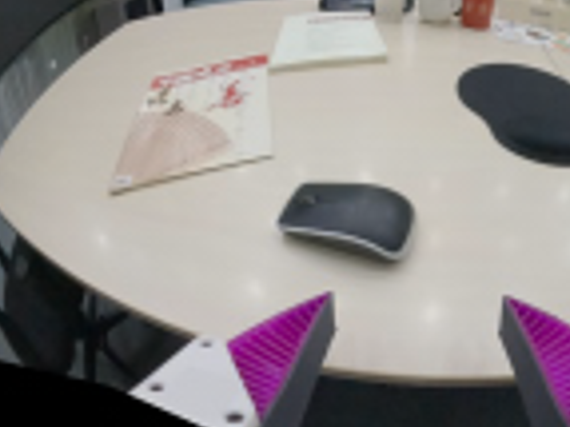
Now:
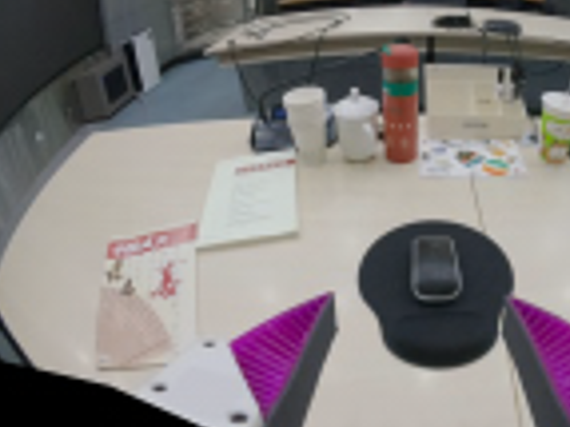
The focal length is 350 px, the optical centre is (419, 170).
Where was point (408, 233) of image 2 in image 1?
[497, 69]
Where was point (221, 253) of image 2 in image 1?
[299, 72]
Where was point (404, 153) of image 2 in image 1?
[481, 19]
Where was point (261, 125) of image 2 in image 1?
out of view
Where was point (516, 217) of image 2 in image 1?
out of view
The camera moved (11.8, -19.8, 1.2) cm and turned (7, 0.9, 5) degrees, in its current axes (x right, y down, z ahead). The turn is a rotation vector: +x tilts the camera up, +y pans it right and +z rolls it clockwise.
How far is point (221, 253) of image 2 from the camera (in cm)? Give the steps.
Same point in image 1: (299, 72)
Lens distortion: too large to triangulate
Estimated depth ≈ 47.3 cm
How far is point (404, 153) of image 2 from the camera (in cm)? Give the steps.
Same point in image 1: (481, 19)
Lens distortion: too large to triangulate
Estimated depth ≈ 67.3 cm
